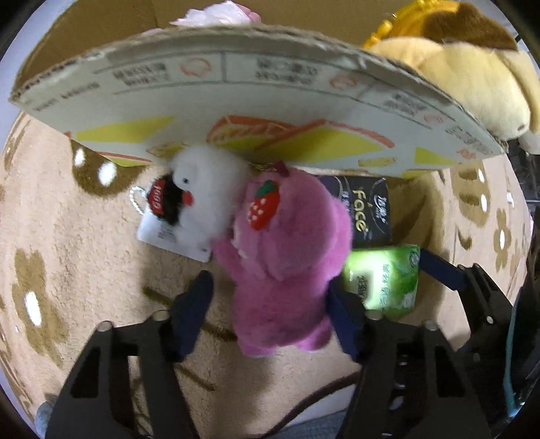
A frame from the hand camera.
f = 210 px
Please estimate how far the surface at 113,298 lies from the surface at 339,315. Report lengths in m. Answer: 0.148 m
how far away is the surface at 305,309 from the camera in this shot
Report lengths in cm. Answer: 8.7 cm
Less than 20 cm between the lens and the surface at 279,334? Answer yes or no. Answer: Yes
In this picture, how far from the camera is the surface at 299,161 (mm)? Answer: 129 mm
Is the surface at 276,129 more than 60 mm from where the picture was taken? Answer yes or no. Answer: Yes
